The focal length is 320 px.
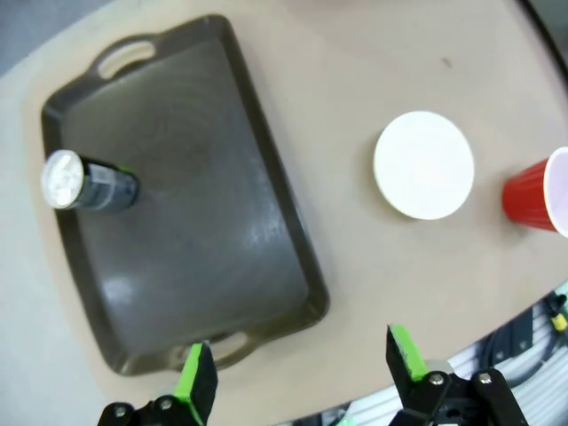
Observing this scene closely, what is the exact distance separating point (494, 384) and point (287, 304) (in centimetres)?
29.5

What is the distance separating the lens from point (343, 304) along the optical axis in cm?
36.5

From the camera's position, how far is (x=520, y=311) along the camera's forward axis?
0.355 m

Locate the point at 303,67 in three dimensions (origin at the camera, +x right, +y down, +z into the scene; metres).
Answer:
(0.031, -0.185, 0.359)

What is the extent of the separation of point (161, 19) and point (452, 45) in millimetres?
408

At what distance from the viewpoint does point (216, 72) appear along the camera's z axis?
0.354 m

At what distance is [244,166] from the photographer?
1.161 feet

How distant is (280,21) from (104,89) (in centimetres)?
23.9

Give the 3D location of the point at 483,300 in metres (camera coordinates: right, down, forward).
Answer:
(0.276, 0.108, 0.362)

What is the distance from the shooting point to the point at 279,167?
347 millimetres

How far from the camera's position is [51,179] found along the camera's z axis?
0.828 ft

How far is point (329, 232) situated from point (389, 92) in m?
0.193

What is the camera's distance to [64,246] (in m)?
0.335

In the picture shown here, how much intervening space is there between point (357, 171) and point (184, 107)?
21.6 cm

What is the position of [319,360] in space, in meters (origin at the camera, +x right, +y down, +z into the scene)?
(0.051, 0.171, 0.365)

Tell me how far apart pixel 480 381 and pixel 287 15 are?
42.3 centimetres

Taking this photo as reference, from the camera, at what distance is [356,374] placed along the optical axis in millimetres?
364

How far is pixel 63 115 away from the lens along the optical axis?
13.45 inches
